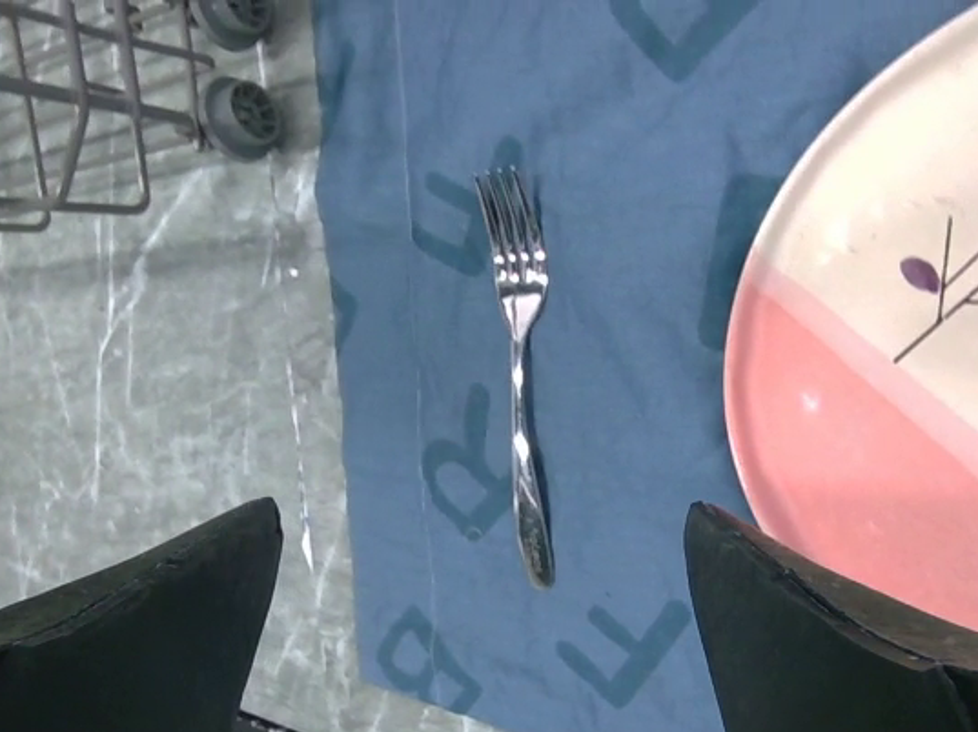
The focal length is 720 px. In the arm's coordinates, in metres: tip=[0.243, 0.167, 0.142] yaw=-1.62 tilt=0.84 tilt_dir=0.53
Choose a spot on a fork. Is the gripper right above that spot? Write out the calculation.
Fork: at (518, 390)
Spot straight below the gripper: (678, 425)
Offset right in the image ≈ -0.064 m
Offset up in the image ≈ 0.008 m
Image right, in the arm's axes = (cos(yaw), sin(yaw)) = (cos(-1.62), sin(-1.62)) = (-0.049, -0.999)
Image up, in the arm's axes = (-sin(yaw), cos(yaw)) = (0.999, -0.049)
Move = offset right · image right + offset up · image up = -0.064 · (-0.049, -0.999) + 0.008 · (0.999, -0.049) = (0.011, 0.064) m
Goal = tip + move = (0.243, 0.167) + (0.011, 0.064) = (0.254, 0.231) m
Length of the move = √(0.011² + 0.064²) = 0.065 m
Lined up (within 0.02 m)? 0.065 ≥ 0.02, so no
